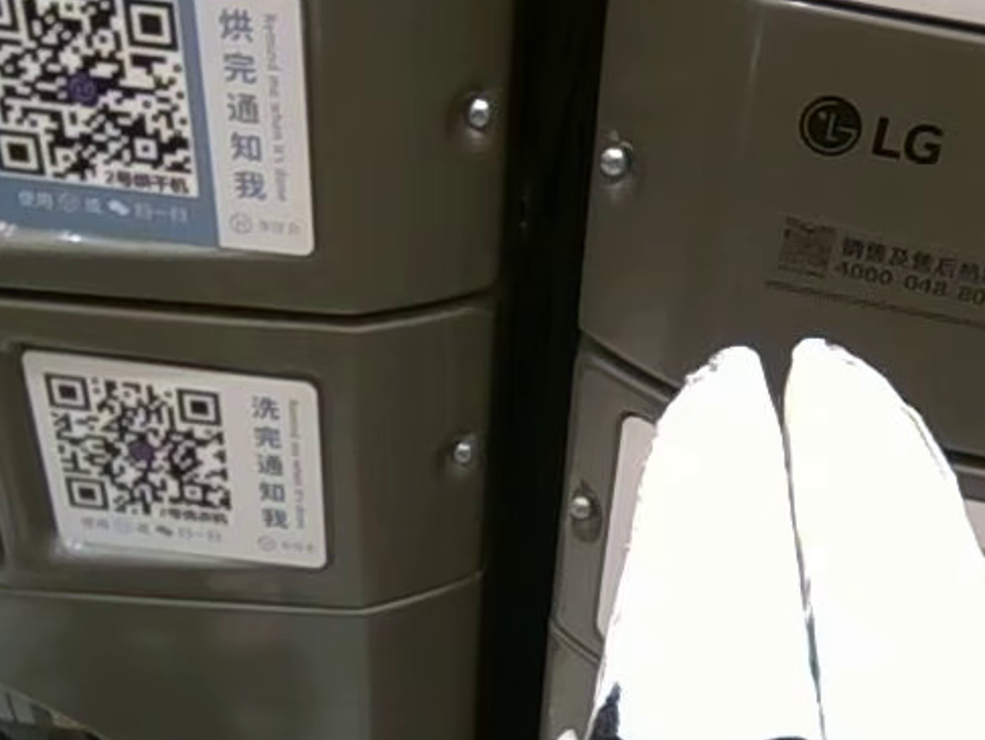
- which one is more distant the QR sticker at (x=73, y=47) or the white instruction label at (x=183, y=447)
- The white instruction label
